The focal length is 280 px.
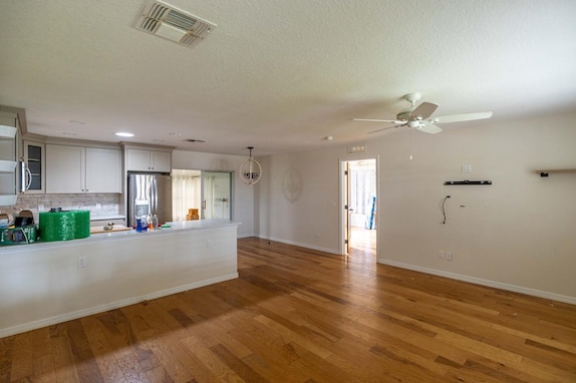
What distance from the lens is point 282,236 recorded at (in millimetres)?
7560

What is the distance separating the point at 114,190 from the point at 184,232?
2680 mm

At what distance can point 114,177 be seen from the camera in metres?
5.80

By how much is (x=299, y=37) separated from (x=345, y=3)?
39 cm

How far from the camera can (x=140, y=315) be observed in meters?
3.31

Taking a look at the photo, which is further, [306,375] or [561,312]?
[561,312]

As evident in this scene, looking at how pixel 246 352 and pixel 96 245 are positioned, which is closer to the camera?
pixel 246 352

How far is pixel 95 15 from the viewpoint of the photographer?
154 centimetres

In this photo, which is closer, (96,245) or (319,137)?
(96,245)

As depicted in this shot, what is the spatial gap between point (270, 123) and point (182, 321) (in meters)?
2.70

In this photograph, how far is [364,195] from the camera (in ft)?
35.3

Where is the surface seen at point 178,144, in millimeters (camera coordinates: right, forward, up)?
(-2344, 6075, 1006)

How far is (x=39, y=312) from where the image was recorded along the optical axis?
3087 millimetres

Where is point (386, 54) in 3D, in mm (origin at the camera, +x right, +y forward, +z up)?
(699, 1915, 965)

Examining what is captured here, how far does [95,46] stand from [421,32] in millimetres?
2091

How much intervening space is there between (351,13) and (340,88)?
3.57 feet

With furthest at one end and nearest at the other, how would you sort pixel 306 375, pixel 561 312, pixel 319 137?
pixel 319 137 > pixel 561 312 > pixel 306 375

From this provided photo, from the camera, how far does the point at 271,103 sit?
121 inches

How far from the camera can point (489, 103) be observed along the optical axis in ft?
9.82

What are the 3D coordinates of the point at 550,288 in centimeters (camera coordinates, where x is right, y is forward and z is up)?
(351, 358, -129)

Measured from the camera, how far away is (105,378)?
2.22m

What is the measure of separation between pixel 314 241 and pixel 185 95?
4.72 m

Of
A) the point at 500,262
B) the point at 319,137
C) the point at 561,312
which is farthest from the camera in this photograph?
the point at 319,137
